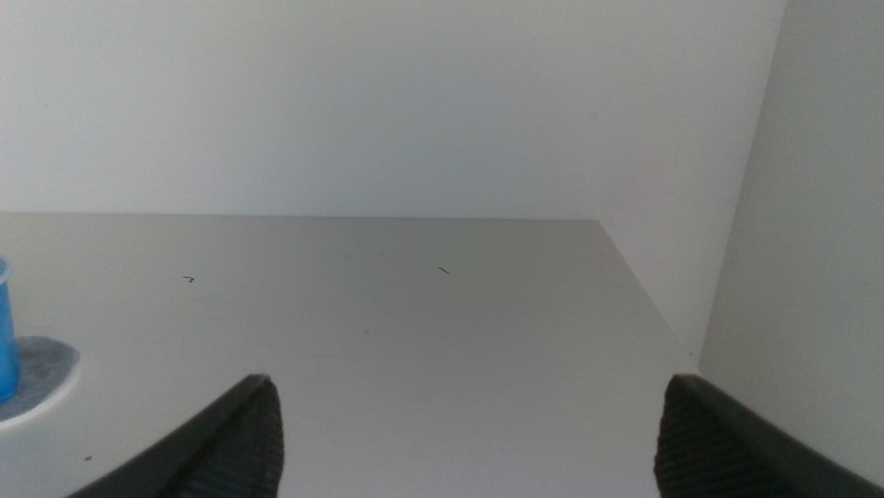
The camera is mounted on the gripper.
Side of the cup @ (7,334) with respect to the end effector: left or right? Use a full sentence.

Measured against the claw, the cup @ (7,334) lies left.

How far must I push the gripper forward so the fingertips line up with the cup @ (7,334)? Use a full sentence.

To be level with the cup @ (7,334), the gripper must still advance 232 millimeters.

